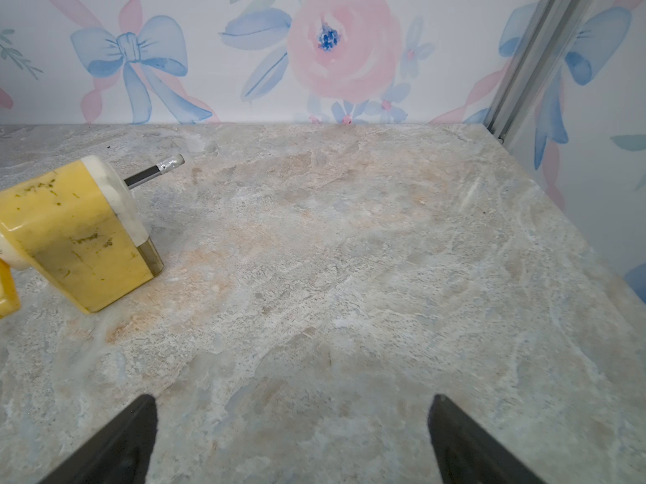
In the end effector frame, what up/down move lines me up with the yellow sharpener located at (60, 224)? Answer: Up by 3.0 centimeters
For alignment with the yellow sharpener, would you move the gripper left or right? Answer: Left
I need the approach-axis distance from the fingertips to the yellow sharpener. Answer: 8.1 centimeters
